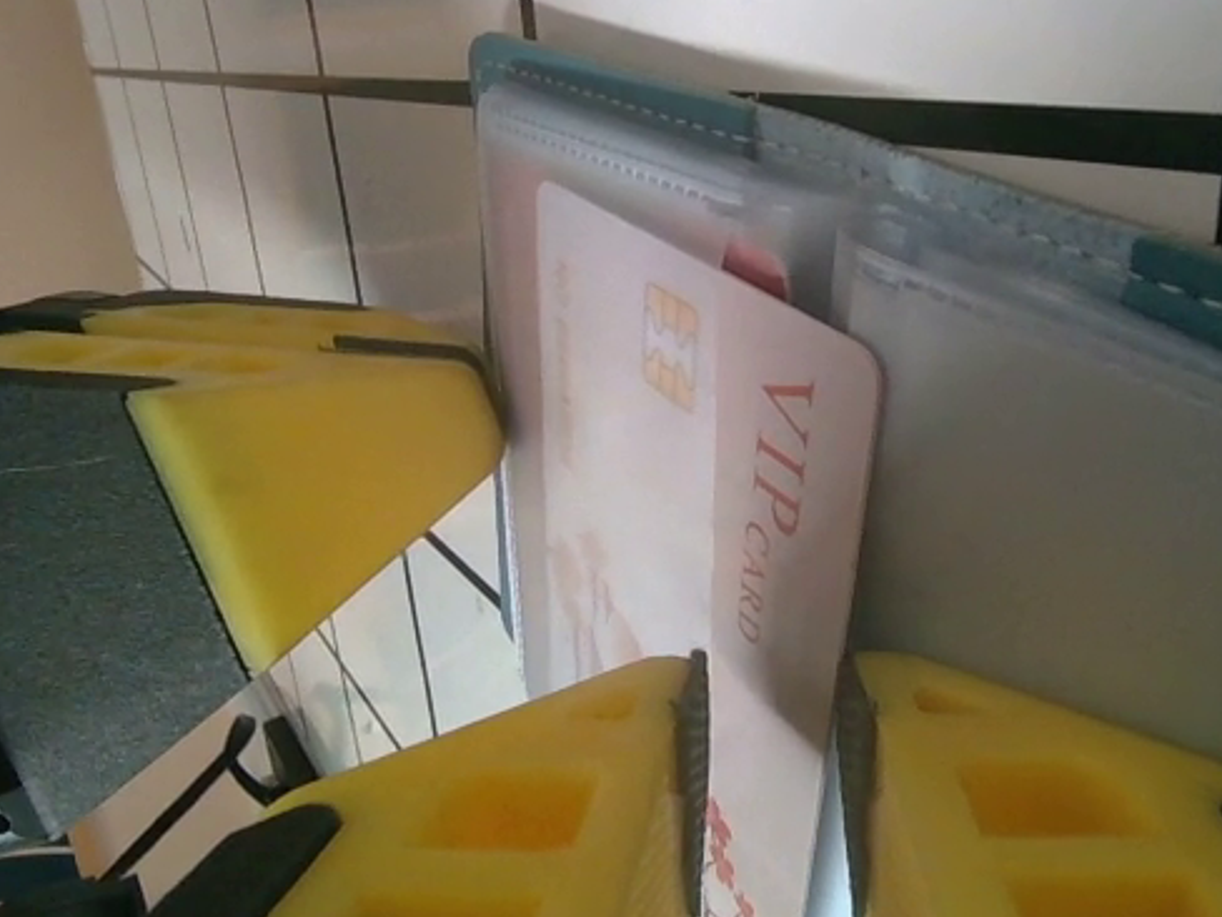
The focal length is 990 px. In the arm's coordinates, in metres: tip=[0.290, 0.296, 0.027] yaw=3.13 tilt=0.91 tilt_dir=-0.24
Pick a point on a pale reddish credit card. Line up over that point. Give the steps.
Pale reddish credit card: pixel (707, 484)
Going straight down, the gripper lands at: (829, 679)
Gap right in the image ≈ -0.021 m
Gap up in the image ≈ 0.014 m
Image right, in the arm's axes = (cos(yaw), sin(yaw)) = (cos(3.13), sin(3.13)) = (-1.000, 0.012)
Image up, in the arm's axes = (-sin(yaw), cos(yaw)) = (-0.012, -1.000)
Move = gap right × image right + gap up × image up = -0.021 × (-1.000, 0.012) + 0.014 × (-0.012, -1.000) = (0.021, -0.014) m
New position = tip + move = (0.290, 0.296) + (0.021, -0.014) = (0.311, 0.282) m
Length of the move = √(0.021² + (-0.014)²) = 0.025 m
Lined up before moving (within 0.02 m)? 0.025 ≥ 0.02, so no
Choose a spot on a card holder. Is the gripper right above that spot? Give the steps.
Card holder: pixel (1208, 557)
Going straight down, the gripper lands at: (829, 679)
Gap right in the image ≈ 0.032 m
Gap up in the image ≈ 0.024 m
Image right, in the arm's axes = (cos(yaw), sin(yaw)) = (cos(3.13), sin(3.13)) = (-1.000, 0.012)
Image up, in the arm's axes = (-sin(yaw), cos(yaw)) = (-0.012, -1.000)
Move = gap right × image right + gap up × image up = 0.032 × (-1.000, 0.012) + 0.024 × (-0.012, -1.000) = (-0.032, -0.024) m
New position = tip + move = (0.290, 0.296) + (-0.032, -0.024) = (0.258, 0.272) m
Length of the move = √((-0.032)² + (-0.024)²) = 0.040 m
Lined up (within 0.02 m)? 0.040 ≥ 0.02, so no
